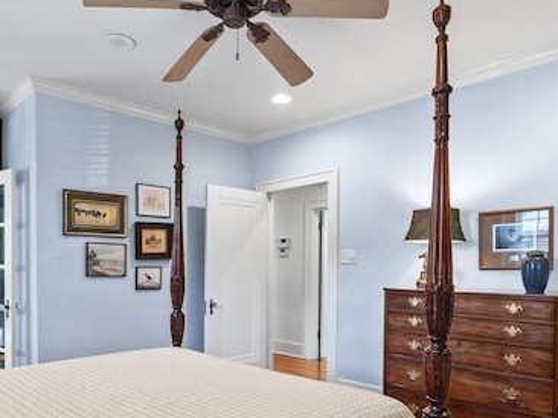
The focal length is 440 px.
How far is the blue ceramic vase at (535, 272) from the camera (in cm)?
261.7
